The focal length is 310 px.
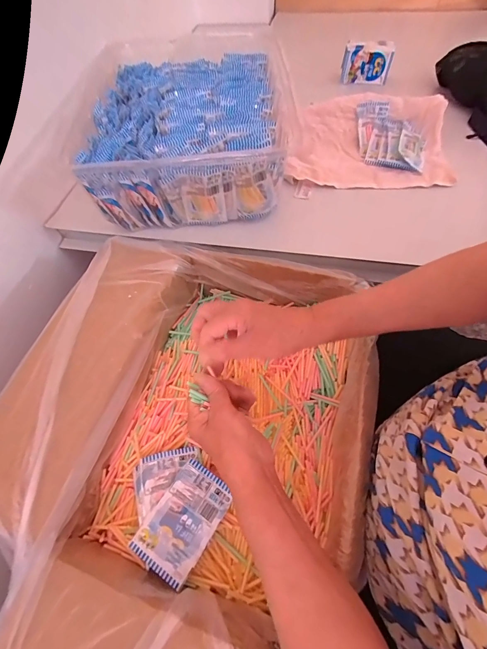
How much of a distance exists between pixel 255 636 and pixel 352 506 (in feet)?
0.434

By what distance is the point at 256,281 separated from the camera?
1.547 feet

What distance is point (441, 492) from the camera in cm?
23.3

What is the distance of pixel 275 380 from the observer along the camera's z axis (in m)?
0.455

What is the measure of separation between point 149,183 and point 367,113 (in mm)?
453

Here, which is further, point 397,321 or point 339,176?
point 339,176

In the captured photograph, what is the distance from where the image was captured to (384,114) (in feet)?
1.958

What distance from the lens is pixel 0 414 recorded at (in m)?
0.359

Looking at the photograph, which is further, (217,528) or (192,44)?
(192,44)

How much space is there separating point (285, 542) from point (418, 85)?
1059mm

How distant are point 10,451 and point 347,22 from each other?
1522 mm

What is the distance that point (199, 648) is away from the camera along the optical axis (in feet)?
0.787

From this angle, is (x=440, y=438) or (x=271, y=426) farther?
(x=271, y=426)

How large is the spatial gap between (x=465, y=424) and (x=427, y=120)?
24.06 inches

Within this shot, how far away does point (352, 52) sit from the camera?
731 millimetres

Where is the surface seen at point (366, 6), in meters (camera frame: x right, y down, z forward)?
(0.456, -1.186, 1.151)

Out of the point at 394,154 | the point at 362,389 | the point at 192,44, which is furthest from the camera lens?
the point at 192,44

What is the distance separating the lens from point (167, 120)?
52.2cm

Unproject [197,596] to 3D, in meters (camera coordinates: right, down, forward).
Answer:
(-0.042, 0.247, 0.282)

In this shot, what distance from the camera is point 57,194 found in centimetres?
56.9

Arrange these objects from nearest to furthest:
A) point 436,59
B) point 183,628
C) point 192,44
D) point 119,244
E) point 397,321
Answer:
point 183,628 → point 397,321 → point 119,244 → point 192,44 → point 436,59

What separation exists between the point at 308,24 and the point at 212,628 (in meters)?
1.617

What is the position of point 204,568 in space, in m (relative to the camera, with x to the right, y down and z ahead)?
(-0.042, 0.263, 0.333)
